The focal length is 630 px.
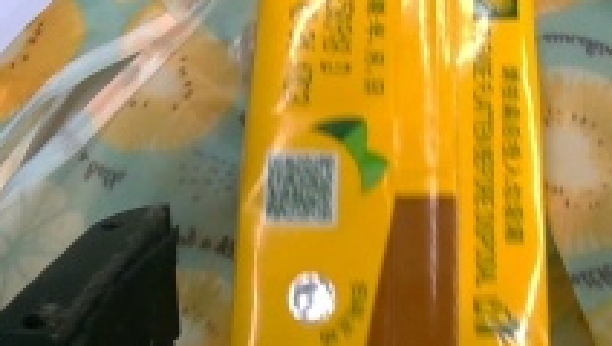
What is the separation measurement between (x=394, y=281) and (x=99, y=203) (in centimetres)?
12.1

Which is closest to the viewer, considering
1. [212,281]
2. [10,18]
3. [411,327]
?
[411,327]

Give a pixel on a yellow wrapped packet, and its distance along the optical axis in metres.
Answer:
(391, 165), 0.083 metres

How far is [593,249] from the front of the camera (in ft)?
0.46

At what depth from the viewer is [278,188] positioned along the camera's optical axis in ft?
0.28

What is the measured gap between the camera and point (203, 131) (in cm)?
18.3

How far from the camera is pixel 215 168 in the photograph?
0.18m

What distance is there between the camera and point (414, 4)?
3.56 inches

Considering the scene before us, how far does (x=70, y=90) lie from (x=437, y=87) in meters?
0.12

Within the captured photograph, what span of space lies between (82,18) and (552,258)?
149 mm

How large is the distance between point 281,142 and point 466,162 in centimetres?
2.5

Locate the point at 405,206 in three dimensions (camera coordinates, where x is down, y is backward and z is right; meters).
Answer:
(0.004, -0.081, 0.013)

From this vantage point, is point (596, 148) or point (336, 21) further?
point (596, 148)

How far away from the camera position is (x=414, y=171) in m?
0.08

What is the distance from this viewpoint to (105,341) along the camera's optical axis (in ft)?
0.24

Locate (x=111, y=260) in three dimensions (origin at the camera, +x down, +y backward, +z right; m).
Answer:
(0.011, -0.080, -0.024)

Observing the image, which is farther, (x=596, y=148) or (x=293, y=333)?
(x=596, y=148)

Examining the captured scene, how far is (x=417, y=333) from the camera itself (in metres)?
0.08
